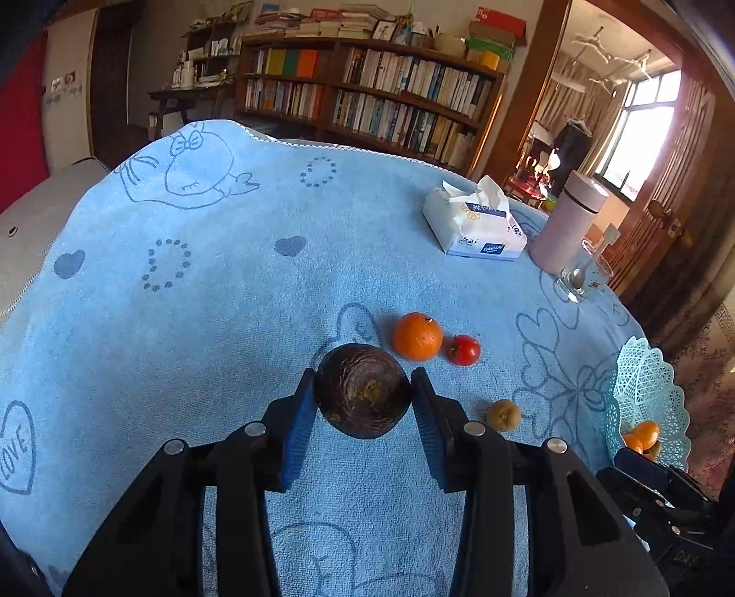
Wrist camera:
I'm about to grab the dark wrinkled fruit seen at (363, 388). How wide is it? 4.0 cm
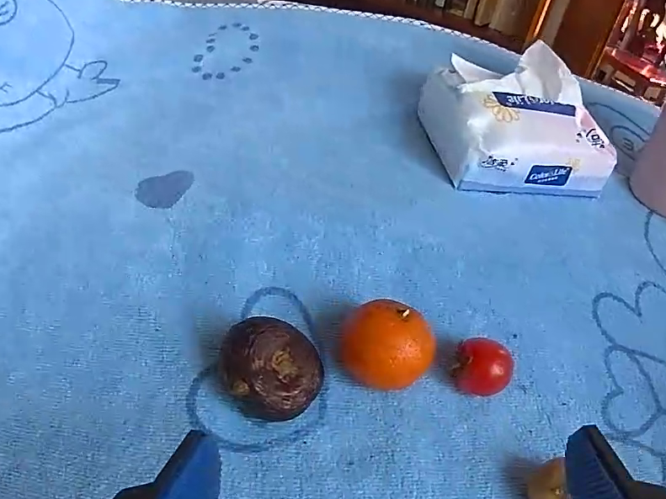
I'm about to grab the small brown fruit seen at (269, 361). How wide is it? 4.2 cm
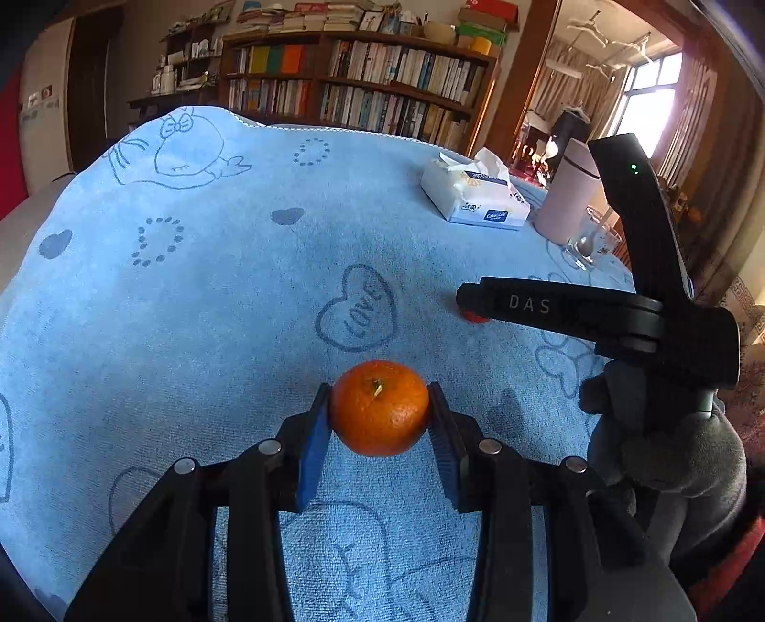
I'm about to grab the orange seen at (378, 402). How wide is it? 3.6 cm
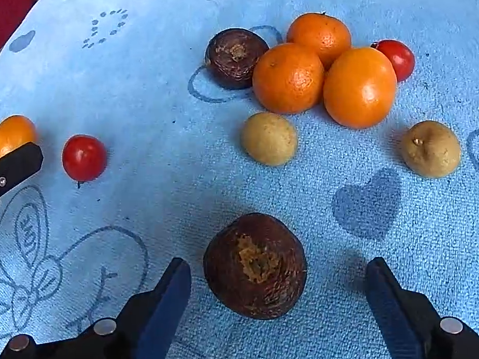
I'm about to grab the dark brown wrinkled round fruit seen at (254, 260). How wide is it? 3.9 cm
